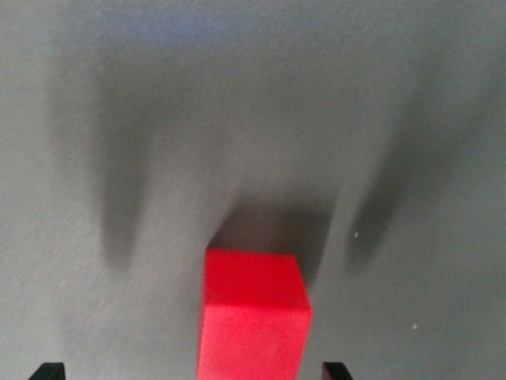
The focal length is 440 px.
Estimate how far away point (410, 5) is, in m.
0.130
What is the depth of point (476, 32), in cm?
13.4
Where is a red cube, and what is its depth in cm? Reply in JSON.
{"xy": [254, 308], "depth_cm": 14.0}
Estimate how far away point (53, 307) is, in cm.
18.1
